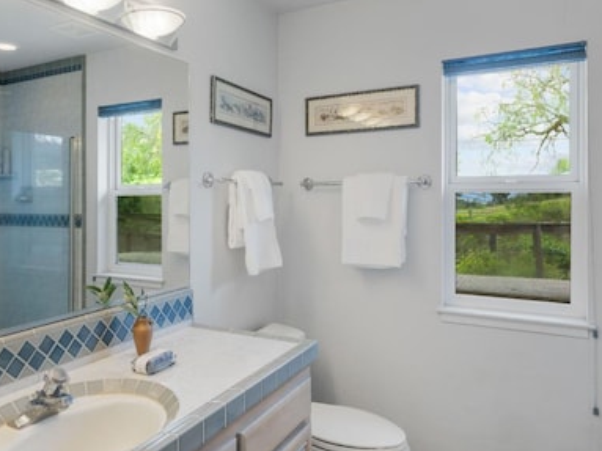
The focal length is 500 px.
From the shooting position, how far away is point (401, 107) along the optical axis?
247 centimetres

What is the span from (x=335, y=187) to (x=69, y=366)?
160 cm

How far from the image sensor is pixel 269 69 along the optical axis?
8.62 feet

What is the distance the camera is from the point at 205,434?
110 cm

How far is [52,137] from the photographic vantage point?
1.41m

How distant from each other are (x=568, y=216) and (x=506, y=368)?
719 mm

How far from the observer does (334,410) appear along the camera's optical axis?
223 cm

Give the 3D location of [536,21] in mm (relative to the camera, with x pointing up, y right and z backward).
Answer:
(886, 1000, -2261)

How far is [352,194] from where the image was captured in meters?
2.47

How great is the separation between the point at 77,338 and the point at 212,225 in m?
0.84

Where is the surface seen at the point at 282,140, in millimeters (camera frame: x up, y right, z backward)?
(468, -112, -2724)

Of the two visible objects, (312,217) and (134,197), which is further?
(312,217)

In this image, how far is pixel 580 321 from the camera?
2.30 meters

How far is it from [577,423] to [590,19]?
1.66 m

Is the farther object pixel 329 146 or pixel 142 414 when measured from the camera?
pixel 329 146

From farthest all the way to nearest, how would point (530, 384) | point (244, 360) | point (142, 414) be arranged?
1. point (530, 384)
2. point (244, 360)
3. point (142, 414)

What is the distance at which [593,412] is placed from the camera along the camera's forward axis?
2254mm

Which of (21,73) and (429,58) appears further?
(429,58)

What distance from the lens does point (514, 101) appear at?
241 centimetres

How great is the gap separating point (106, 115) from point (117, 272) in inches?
21.2

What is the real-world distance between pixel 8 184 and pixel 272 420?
98 centimetres

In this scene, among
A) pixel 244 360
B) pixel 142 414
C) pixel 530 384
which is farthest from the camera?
pixel 530 384

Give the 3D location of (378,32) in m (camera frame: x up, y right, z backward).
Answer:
(0.97, 0.37, -2.51)
